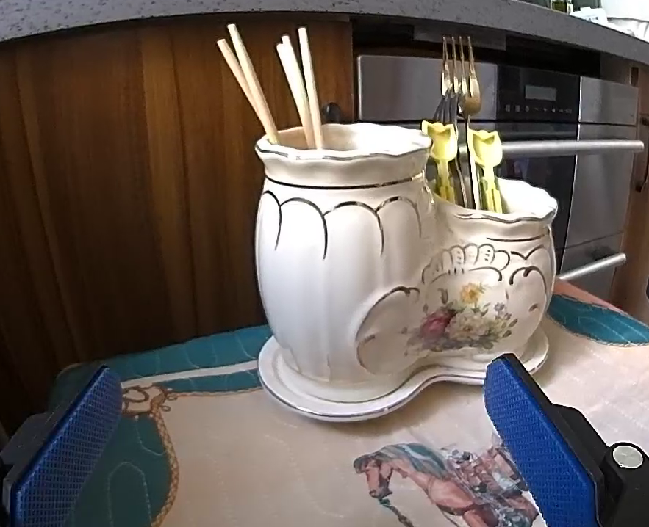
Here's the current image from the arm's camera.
1. For this image, determine the depth of the point at (597, 368). In cm, please. Just the number.
27.0
2. Looking at this photo, would you say the white ceramic two-pot utensil holder at (378, 267) is nearer to the camera than the point at (187, 21)? Write 1 for yes and 0 for no.
1
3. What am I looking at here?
A gripper with blue pads is facing a white ceramic double pot holding wooden sticks, forks and yellow tulip-shaped utensils in a kitchen.
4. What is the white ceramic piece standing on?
It is standing on a tablecloth patterned with a horse and teal areas.
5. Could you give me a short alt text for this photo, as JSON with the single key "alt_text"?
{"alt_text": "A white ceramic double utensil pot with chopsticks and forks on a patterned tablecloth, between two blue gripper fingers"}
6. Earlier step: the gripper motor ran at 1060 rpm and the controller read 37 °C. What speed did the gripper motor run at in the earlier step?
1060 rpm
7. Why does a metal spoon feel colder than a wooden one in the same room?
Metal conducts heat away from your hand faster than wood does.
